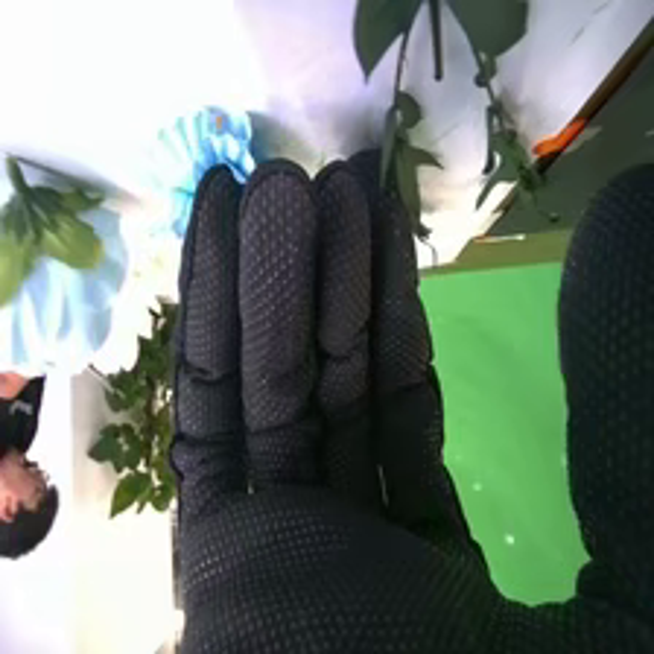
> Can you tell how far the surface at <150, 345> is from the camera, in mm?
about 2538 millimetres
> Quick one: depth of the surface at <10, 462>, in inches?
about 59.9 inches
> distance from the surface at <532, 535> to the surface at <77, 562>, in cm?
about 288.9 centimetres
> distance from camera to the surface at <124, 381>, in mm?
about 2550 millimetres
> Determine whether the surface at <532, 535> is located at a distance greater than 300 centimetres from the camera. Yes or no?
no
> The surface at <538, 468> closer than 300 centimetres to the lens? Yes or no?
yes
